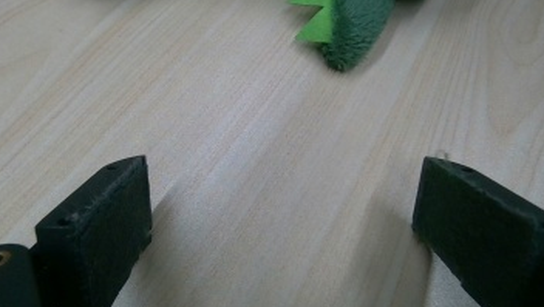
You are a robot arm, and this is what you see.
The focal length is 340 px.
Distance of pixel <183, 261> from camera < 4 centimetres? no
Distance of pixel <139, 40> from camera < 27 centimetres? yes
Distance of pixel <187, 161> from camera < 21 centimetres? yes
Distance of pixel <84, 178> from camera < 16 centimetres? yes
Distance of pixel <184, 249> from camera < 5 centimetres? no
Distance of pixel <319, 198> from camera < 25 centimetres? yes
